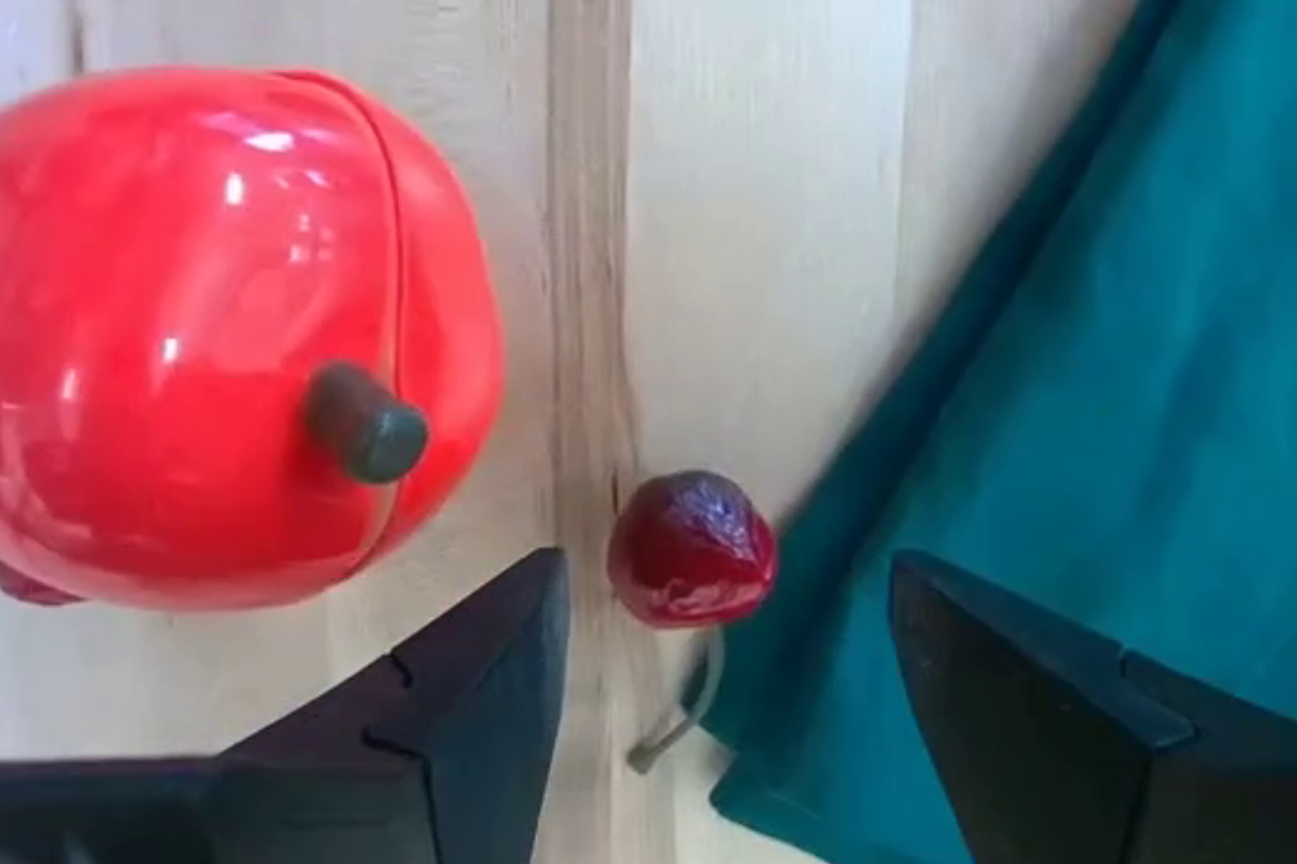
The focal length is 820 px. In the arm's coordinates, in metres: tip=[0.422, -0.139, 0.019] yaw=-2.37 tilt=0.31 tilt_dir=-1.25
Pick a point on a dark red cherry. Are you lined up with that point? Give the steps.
Dark red cherry: pixel (690, 549)
Spot straight below the gripper: (747, 579)
Error right in the picture: about -0.008 m
Error up in the picture: about 0.005 m
Picture right, in the arm's axes = (cos(yaw), sin(yaw)) = (cos(-2.37), sin(-2.37)) = (-0.717, -0.697)
Picture up, in the arm's axes = (-sin(yaw), cos(yaw)) = (0.697, -0.717)
Move = error right * picture right + error up * picture up = -0.008 * (-0.717, -0.697) + 0.005 * (0.697, -0.717) = (0.009, 0.002) m
Target = tip + move = (0.422, -0.139) + (0.009, 0.002) = (0.431, -0.137) m
Length of the move = sqrt(0.009^2 + 0.002^2) = 0.009 m
Lined up (within 0.02 m)? 0.009 < 0.02, so yes
